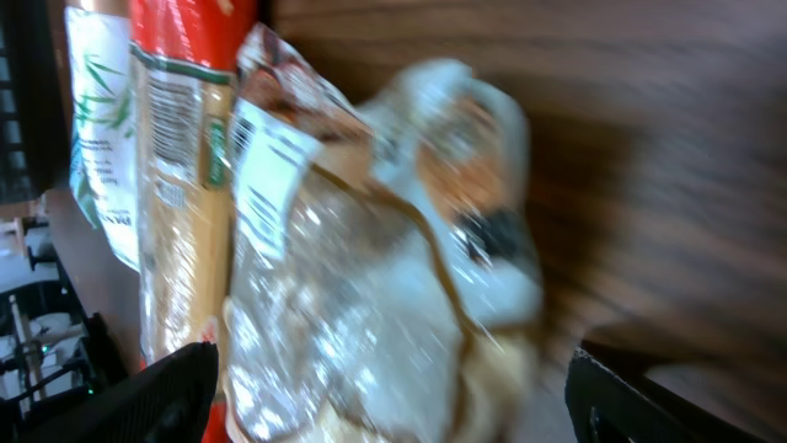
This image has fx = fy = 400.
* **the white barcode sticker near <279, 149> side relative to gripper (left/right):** Left.
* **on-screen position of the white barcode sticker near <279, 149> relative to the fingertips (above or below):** Above.
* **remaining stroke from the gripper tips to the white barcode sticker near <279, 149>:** 2 in.
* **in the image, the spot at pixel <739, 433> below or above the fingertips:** Below.
